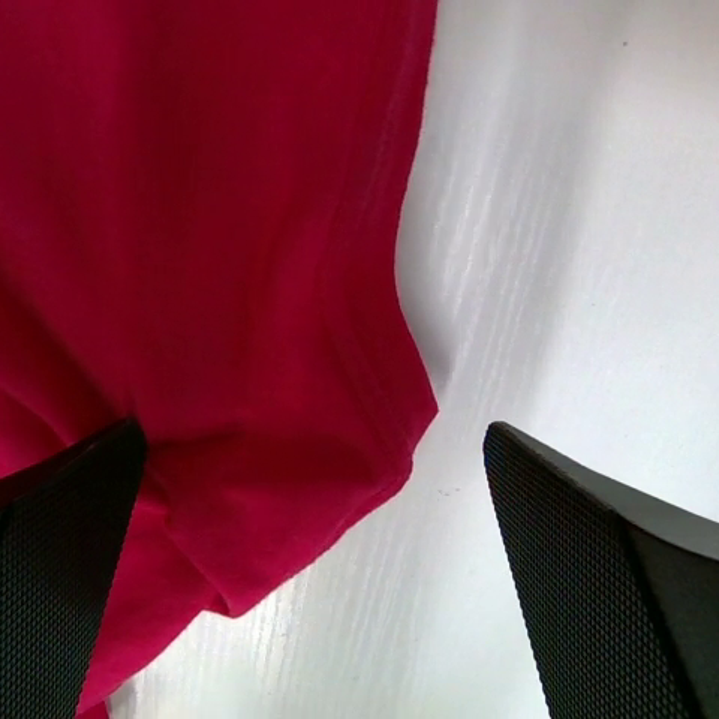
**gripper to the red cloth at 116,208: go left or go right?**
Left, I think.

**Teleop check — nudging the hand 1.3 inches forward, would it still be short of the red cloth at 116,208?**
No

